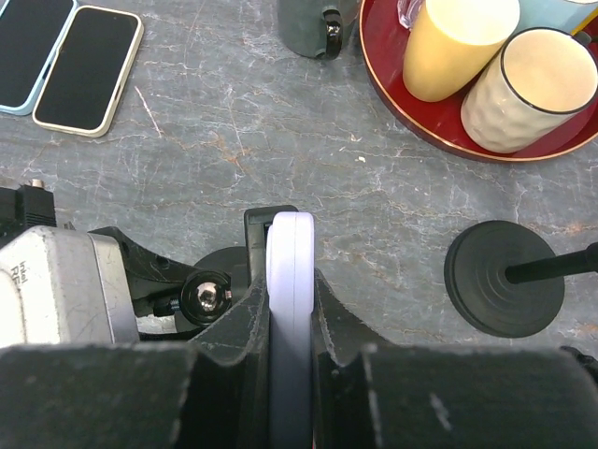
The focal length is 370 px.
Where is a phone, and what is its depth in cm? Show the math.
Location: (81, 91)
Opposite edges: (56, 59), (124, 84)
Size in pixels = √((124 - 56)² + (84 - 59)²) = 72 px
Physical size ≈ 7.9 cm
Distance from the camera = focal length · physical size / size in pixels = 370 · 7.9 / 72 = 40.6 cm
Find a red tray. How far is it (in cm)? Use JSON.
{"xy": [434, 122], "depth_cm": 39.2}
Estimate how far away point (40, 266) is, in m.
0.089
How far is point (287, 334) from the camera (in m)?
0.105
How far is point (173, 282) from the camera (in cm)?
18.9
